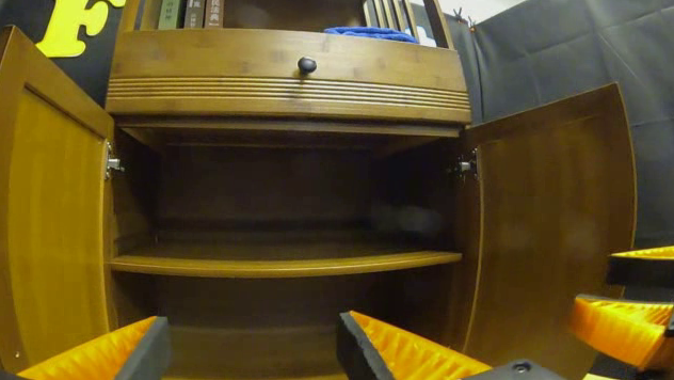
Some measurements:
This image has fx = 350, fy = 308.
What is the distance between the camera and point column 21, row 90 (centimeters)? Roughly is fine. 15
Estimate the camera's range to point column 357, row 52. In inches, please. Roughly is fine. 19
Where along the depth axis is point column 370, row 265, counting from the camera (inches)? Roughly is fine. 19
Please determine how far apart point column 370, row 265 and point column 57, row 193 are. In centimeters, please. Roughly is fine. 41
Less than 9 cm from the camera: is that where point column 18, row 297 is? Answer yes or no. No.
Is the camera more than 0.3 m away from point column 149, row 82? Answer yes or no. Yes.
